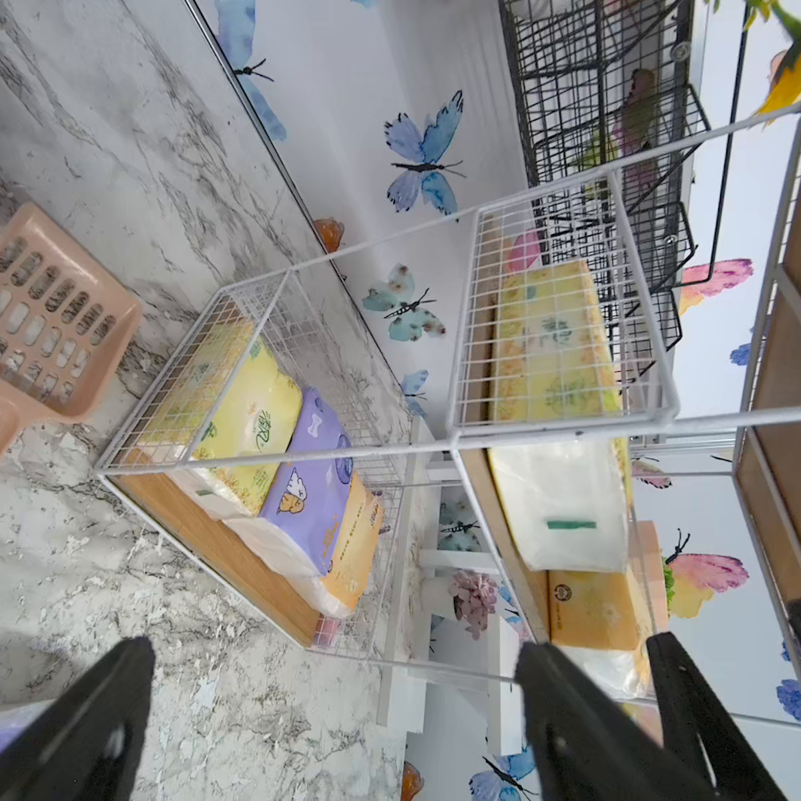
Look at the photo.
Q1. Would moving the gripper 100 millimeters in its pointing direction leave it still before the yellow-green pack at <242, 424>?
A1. Yep.

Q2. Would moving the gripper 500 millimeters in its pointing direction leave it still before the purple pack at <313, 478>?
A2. Nope.

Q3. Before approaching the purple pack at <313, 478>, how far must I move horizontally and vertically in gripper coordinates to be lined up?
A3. 18 millimeters to the left; 138 millimeters down.

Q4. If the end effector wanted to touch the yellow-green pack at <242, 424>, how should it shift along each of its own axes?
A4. 69 millimeters to the left; 75 millimeters down; 236 millimeters forward.

